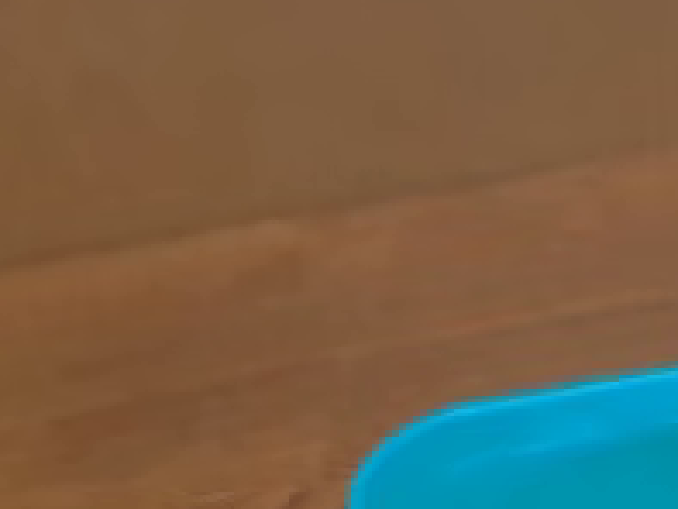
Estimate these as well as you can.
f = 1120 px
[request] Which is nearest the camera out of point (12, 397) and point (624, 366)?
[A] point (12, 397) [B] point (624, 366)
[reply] [B]
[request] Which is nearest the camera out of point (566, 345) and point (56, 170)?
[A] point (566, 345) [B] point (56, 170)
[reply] [A]
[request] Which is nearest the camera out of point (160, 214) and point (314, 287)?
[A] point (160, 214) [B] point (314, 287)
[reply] [B]
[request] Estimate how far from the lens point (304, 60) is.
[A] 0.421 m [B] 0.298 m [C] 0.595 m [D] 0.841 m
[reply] [C]
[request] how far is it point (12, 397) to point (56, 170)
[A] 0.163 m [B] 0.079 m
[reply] [A]
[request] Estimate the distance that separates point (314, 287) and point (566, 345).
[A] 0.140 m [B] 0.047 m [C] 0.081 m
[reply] [A]
